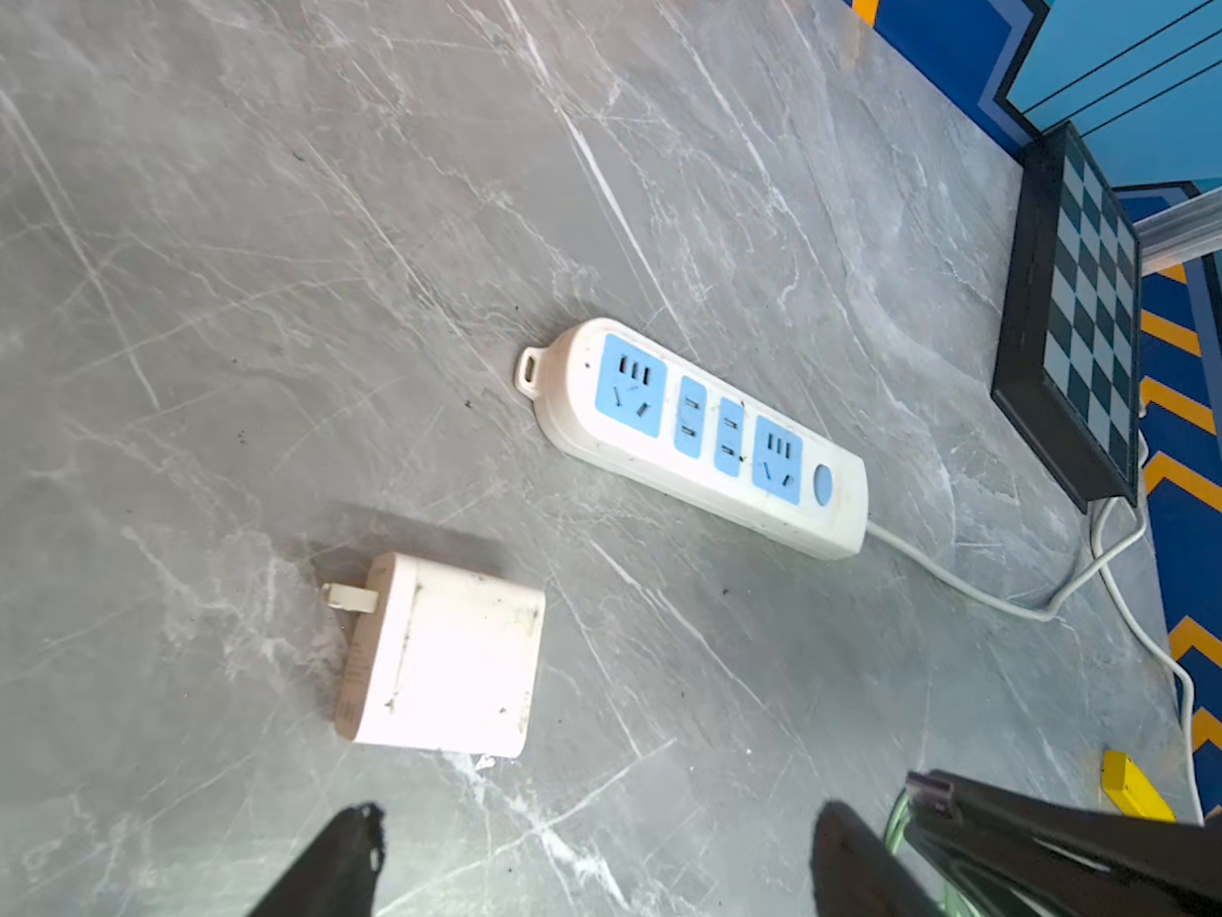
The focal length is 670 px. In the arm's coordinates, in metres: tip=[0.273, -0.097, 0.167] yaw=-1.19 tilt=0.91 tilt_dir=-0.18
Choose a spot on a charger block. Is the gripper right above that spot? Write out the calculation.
Charger block: pixel (447, 650)
Going straight down, the gripper lands at: (346, 744)
Error right in the image ≈ 0.025 m
Error up in the image ≈ 0.025 m
Image right, in the arm's axes = (cos(yaw), sin(yaw)) = (cos(-1.19), sin(-1.19)) = (0.372, -0.928)
Image up, in the arm's axes = (-sin(yaw), cos(yaw)) = (0.928, 0.372)
Move = error right · image right + error up · image up = 0.025 · (0.372, -0.928) + 0.025 · (0.928, 0.372) = (0.033, -0.014) m
Goal = tip + move = (0.273, -0.097) + (0.033, -0.014) = (0.306, -0.111) m
Length of the move = √(0.033² + (-0.014)²) = 0.036 m
Lined up (within 0.02 m)? 0.036 ≥ 0.02, so no
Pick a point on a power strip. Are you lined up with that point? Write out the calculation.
Power strip: pixel (705, 440)
Going straight down, the gripper lands at: (346, 744)
Error right in the image ≈ 0.141 m
Error up in the image ≈ 0.110 m
Image right, in the arm's axes = (cos(yaw), sin(yaw)) = (cos(-1.19), sin(-1.19)) = (0.372, -0.928)
Image up, in the arm's axes = (-sin(yaw), cos(yaw)) = (0.928, 0.372)
Move = error right · image right + error up · image up = 0.141 · (0.372, -0.928) + 0.110 · (0.928, 0.372) = (0.155, -0.090) m
Goal = tip + move = (0.273, -0.097) + (0.155, -0.090) = (0.428, -0.187) m
Length of the move = √(0.155² + (-0.090)²) = 0.179 m
Lined up (within 0.02 m)? 0.179 ≥ 0.02, so no
